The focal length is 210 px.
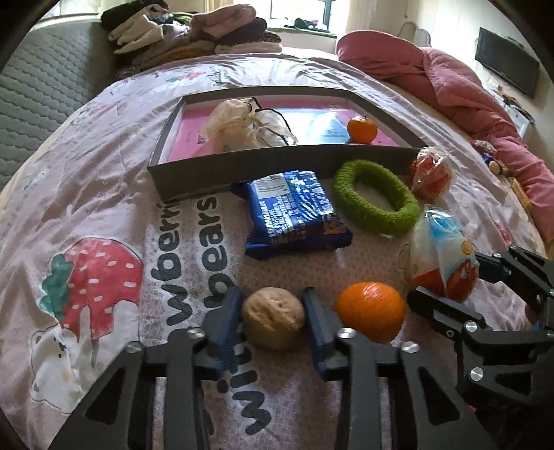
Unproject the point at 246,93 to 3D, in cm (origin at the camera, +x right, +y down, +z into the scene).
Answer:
(-4.6, -24.0, 29.8)

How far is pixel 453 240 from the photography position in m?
0.090

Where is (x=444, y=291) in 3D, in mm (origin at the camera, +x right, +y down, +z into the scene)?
(98, 31, 91)

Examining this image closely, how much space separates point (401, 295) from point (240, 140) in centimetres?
17.9

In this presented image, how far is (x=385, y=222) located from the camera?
0.132 metres

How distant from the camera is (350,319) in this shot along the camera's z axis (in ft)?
0.318

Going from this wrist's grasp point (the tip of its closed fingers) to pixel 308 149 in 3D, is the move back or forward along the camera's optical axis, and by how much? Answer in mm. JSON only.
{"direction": "forward", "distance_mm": 31}

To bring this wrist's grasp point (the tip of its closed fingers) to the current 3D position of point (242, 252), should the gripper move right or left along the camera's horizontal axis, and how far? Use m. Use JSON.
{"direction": "left", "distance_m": 0.020}

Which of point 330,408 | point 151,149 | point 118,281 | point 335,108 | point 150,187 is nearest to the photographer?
point 330,408

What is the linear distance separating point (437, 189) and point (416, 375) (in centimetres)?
17.6

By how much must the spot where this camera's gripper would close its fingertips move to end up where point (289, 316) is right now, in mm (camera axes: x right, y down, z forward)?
(8, 3, -33)

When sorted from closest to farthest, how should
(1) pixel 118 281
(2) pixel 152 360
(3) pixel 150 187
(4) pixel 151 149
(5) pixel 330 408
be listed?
(2) pixel 152 360 → (5) pixel 330 408 → (1) pixel 118 281 → (3) pixel 150 187 → (4) pixel 151 149

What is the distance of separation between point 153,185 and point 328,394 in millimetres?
218

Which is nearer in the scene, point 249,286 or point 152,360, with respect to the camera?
point 152,360

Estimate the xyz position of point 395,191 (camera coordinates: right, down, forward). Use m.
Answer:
(0.105, -0.039, 0.159)

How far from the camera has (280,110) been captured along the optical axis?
0.936 feet

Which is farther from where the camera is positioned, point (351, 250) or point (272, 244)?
point (351, 250)

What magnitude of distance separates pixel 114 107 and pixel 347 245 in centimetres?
58.1

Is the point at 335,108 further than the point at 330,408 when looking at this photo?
Yes

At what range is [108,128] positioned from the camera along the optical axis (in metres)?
0.267

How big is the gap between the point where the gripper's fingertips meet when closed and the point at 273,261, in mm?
20

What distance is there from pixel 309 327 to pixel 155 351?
6.8 centimetres

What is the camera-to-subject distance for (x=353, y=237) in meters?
0.146

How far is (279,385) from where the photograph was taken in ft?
0.308

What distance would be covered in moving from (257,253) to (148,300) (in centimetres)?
7.4

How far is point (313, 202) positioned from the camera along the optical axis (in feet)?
0.427

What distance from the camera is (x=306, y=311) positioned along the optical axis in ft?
0.327
